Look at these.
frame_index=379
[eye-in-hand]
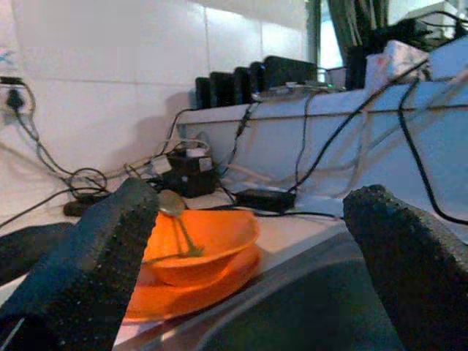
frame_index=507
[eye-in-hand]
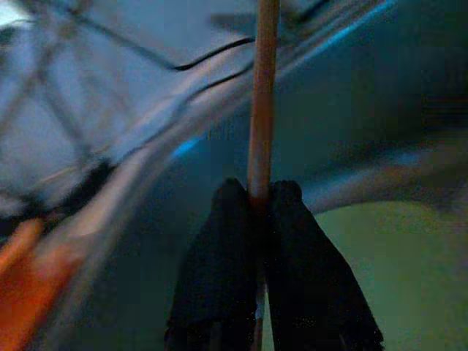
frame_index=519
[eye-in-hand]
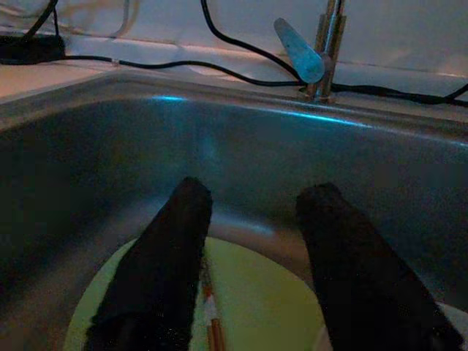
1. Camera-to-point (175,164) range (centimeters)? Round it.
~36 cm
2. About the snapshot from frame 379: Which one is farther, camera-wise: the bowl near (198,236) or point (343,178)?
point (343,178)
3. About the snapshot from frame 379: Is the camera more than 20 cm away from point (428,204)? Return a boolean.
true
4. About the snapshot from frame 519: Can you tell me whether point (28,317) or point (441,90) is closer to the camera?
point (28,317)
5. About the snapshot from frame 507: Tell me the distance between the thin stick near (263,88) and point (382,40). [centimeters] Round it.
~22 cm
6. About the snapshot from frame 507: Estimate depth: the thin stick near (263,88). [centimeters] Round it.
~10 cm
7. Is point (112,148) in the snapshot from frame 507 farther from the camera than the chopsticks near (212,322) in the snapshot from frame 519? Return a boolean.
true
